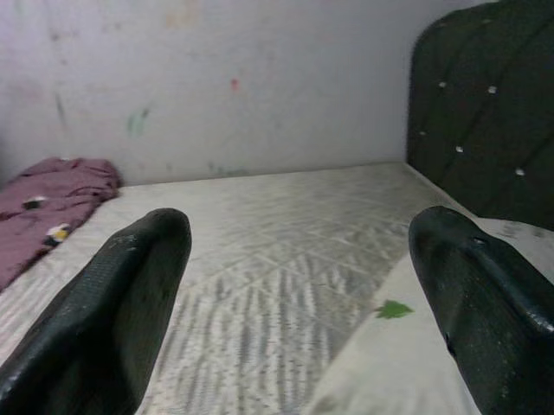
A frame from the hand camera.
**Question:** Between the surface at [19, 226] and the surface at [260, 325], which is nearer the lens?
**Answer:** surface at [260, 325]

**Question:** Work out how far the surface at [19, 226] is from the surface at [222, 230]. (in cm)
**Answer:** 65.3

**Question:** If you measured from the camera, would the surface at [510, 79] or the surface at [454, 14] be closer?
**Answer:** surface at [510, 79]

**Question:** Which has the larger depth value, the surface at [222, 230] or the surface at [371, 305]?
**Answer:** surface at [222, 230]

**Question:** Looking at this photo, what's the depth of the surface at [309, 224], in cm?
**Answer:** 99.8

**Question:** how far away is the surface at [371, 305] from the surface at [454, 14]
(in cm)
**Answer:** 106.3

**Question:** I'd like to know the distance between the surface at [309, 224] and the surface at [510, 79]. (in cm)
**Answer:** 58.1

